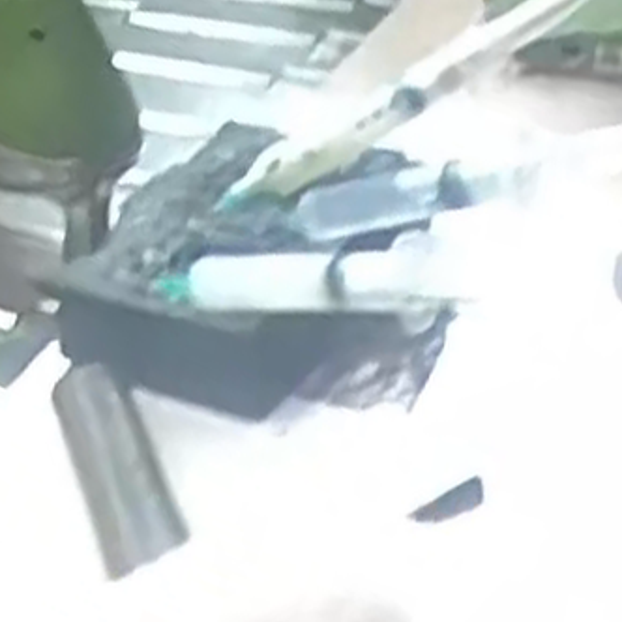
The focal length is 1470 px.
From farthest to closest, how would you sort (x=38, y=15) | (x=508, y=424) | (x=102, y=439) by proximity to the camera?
(x=38, y=15), (x=508, y=424), (x=102, y=439)

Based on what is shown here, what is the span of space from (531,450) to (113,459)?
0.479ft

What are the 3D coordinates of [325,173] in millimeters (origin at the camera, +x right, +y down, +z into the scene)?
(5, -49, 516)

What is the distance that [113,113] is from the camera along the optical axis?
599mm

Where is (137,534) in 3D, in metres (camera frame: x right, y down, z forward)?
(-0.045, 0.059, 0.392)

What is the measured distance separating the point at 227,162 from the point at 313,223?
72 mm

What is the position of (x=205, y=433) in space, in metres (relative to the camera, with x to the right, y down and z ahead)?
(-0.033, 0.038, 0.464)

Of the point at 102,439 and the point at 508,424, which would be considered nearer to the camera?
the point at 102,439

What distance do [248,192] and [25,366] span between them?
137 mm

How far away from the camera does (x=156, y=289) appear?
46.8cm

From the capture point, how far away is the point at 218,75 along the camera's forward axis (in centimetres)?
83.5

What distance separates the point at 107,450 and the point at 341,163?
0.151 m

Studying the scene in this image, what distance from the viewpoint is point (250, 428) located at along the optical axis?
1.515 feet

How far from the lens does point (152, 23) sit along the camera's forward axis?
91.1cm

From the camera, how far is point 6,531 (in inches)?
19.35

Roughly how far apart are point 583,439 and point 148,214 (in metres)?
0.167

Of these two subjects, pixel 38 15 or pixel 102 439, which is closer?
pixel 102 439

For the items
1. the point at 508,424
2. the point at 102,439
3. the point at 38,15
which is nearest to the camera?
the point at 102,439

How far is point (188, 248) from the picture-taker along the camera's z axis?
1.612ft

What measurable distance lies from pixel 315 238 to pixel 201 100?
1.206ft

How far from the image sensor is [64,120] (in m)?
0.604

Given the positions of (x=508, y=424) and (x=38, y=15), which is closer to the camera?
(x=508, y=424)

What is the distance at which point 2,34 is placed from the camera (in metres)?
0.589
